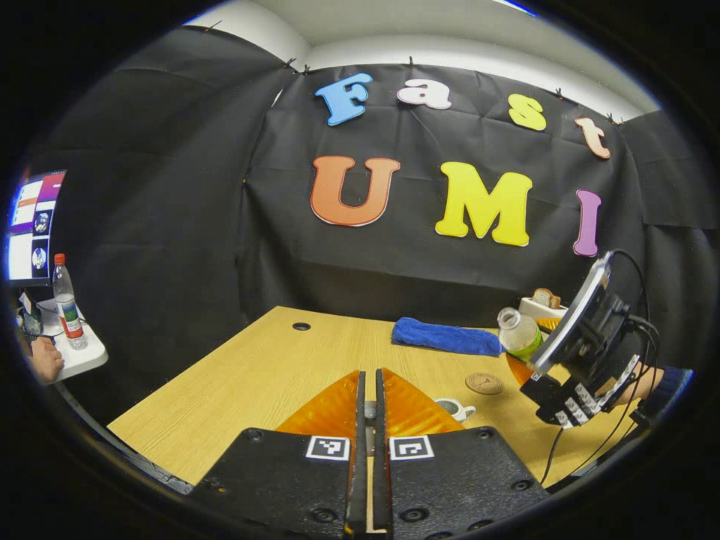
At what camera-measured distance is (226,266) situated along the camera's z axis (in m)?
0.766

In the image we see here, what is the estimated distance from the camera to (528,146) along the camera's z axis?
0.647m

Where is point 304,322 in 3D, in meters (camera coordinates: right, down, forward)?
(-0.170, 0.178, 0.696)

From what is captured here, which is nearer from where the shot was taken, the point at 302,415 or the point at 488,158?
the point at 302,415

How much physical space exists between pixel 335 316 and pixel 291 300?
0.191 metres

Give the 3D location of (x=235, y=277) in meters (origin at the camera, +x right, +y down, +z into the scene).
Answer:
(-0.461, 0.031, 0.806)

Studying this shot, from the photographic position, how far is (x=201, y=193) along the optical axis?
0.639 m

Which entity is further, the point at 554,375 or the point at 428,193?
the point at 428,193

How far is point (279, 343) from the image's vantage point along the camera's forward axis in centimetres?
52.8

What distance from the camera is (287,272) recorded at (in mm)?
823

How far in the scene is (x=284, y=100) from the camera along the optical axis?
799 mm

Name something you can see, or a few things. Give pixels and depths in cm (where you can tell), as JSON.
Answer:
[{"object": "small white side table", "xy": [85, 354]}, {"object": "teapot", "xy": [453, 409]}, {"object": "wooden table", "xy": [249, 375], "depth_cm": 37.2}, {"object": "round brown coaster", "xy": [484, 383], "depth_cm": 40.1}, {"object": "monitor", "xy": [33, 225]}, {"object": "blue cloth", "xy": [445, 336], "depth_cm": 61.2}]

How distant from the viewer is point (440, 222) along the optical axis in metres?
0.733

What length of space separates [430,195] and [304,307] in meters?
0.619

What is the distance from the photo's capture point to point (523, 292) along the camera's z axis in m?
0.682

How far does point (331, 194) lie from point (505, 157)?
0.662 m

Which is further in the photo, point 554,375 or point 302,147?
point 302,147

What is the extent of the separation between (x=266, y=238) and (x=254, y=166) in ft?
1.089
